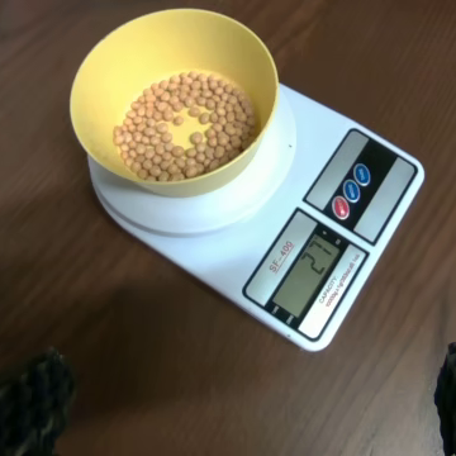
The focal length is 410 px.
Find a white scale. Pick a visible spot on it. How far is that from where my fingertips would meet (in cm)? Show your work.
Where the fingertips would meet: at (253, 374), depth ~ 9.5 cm
White scale: at (278, 238), depth ~ 26.3 cm
Forward = object depth - fingertip depth = 26.3 - 9.5 = 16.8 cm
Right of the fingertips ~ 1.4 cm
Down from the fingertips ~ -2.7 cm
Distance = sqrt(forward**2 + right**2 + down**2) = sqrt(16.8**2 + 1.4**2 + (-2.7)**2) = 17.1 cm
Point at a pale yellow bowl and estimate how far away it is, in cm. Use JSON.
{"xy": [174, 42], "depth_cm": 26.8}
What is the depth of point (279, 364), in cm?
25.6
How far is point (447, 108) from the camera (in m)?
0.318
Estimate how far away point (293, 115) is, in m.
0.292
